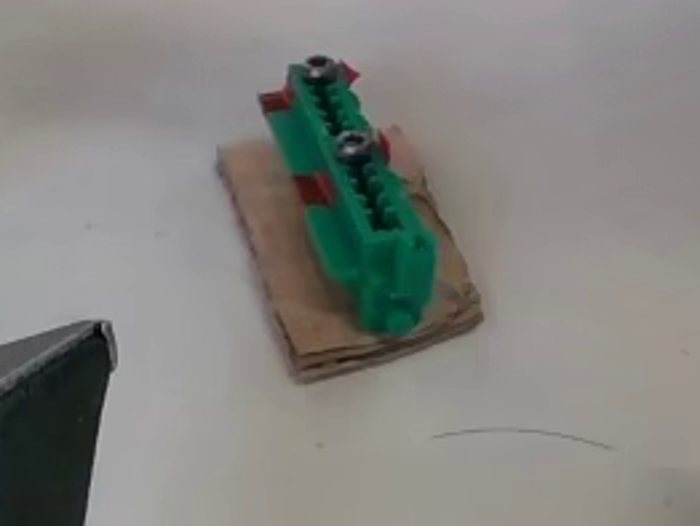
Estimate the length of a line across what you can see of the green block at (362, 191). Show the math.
Real size ≈ 1.3 cm
Opposite edges: (308, 219), (396, 175)
Apparent size = √((396 − 308)² + (219 − 175)²) = 98 px
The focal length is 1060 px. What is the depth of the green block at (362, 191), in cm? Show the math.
Distance = focal length × real size ÷ apparent size = 1060 × 1.3 ÷ 98 = 14.1 cm
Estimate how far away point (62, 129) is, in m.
0.174
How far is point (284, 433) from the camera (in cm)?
12.9
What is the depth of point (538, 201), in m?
0.164
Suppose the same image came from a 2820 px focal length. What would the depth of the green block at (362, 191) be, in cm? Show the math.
Distance = focal length × real size ÷ apparent size = 2820 × 1.3 ÷ 98 = 37.4 cm
